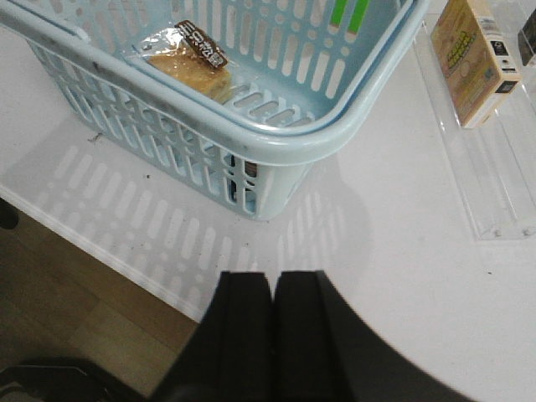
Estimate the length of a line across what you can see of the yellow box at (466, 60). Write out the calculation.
Real size ≈ 8.9 cm
Edges: (441, 70), (509, 46)
Apparent size = √((509 - 441)² + (70 - 46)²) = 72 px
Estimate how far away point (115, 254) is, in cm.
38.6
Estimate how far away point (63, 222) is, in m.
0.397
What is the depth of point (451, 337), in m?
0.378
